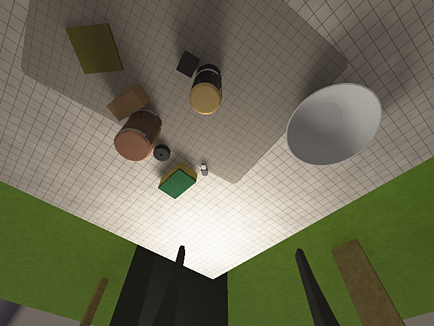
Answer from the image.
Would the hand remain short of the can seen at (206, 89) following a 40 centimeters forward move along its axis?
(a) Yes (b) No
(b) No
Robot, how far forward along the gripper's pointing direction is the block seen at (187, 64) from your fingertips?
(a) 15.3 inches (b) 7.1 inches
(a) 15.3 inches
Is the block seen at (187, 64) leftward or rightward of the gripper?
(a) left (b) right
(a) left
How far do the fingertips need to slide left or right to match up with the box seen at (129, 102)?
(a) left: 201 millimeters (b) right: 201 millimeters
(a) left: 201 millimeters
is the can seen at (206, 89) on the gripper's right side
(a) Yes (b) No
(b) No
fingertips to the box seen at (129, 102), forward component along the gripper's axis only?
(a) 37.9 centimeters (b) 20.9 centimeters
(a) 37.9 centimeters
